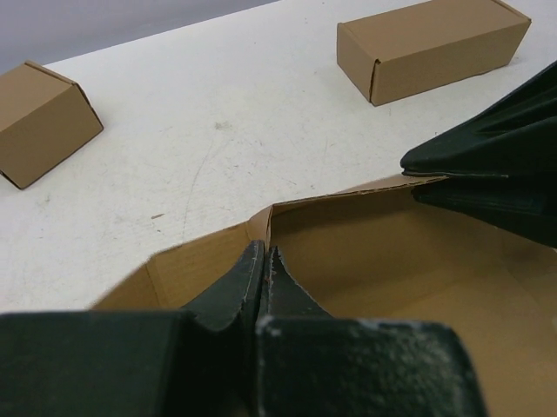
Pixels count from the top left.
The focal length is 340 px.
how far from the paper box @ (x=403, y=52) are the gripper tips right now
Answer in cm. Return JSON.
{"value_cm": 29.9}

